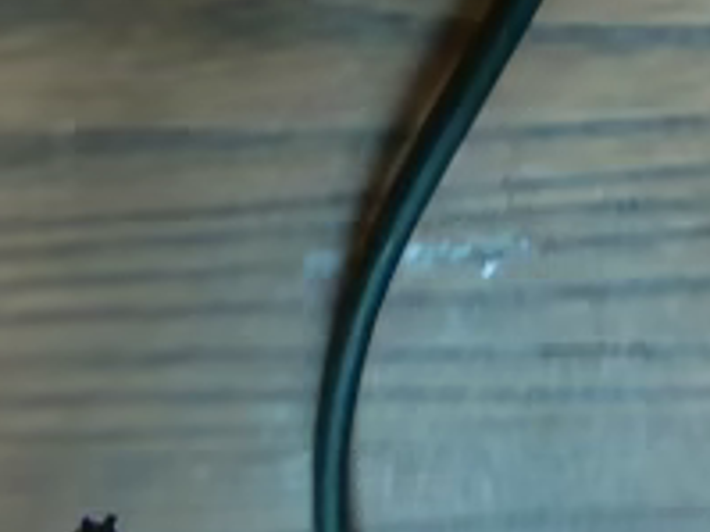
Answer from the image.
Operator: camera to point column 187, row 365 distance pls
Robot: Around 148 mm
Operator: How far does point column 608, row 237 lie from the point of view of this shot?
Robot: Around 135 mm
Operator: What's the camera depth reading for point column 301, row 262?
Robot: Around 140 mm
